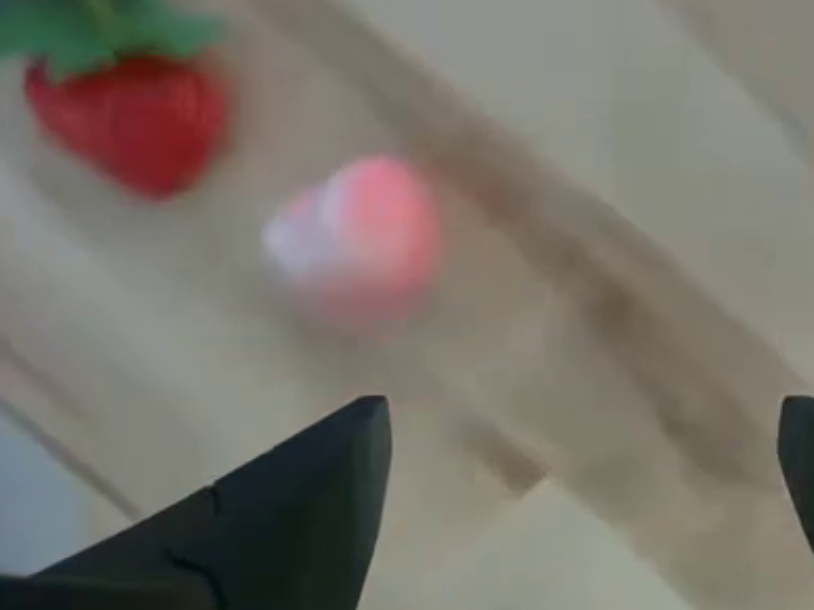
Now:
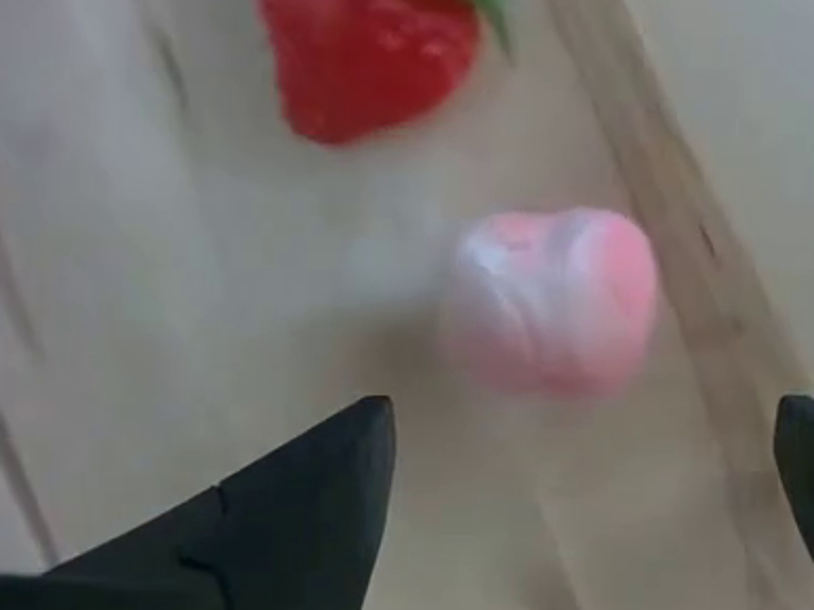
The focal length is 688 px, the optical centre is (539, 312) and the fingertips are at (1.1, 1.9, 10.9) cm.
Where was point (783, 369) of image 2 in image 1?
[593, 214]
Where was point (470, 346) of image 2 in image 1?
[305, 298]
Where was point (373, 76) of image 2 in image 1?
[150, 145]
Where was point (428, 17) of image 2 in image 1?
[158, 89]
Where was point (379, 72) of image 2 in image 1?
[154, 139]
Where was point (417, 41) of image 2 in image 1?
[164, 106]
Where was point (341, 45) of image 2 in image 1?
[113, 134]
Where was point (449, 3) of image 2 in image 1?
[167, 70]
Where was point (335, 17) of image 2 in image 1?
[94, 121]
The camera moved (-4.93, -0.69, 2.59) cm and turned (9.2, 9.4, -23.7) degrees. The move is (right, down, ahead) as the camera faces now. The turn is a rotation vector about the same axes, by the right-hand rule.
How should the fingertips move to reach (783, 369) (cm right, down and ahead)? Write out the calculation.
Same point in image 1: (593, 214)
Lens distortion: small
Without the rotation = (593, 214) rotated by (-9.2, -9.4, 23.7) degrees = (495, 329)
Shift in x = 495 - 783 = -288 px
Pixels from centre = 495 - 539 = -44 px
Depth = (focal length * move right - pixels from centre * move ahead) / shift = (688 * (-4.93) - (-44) * 2.59) / (-288) = (-3391.84 - (-113.96)) / (-288) = -3277.88 / (-288) = 11.4 cm
Right of the camera = (x - centre x) * depth / focal length = (783 - 539) * 11.4 / 688 = 4.0 cm
Down from the camera = (y - centre y) * depth / focal length = (369 - 312) * 11.4 / 688 = 0.9 cm
Offset = (right, down, depth) - fingertips = (4.0, 0.9, 11.4) - (1.1, 1.9, 10.9) = (2.9, -1.0, 0.5) cm
Between the fingers? maybe
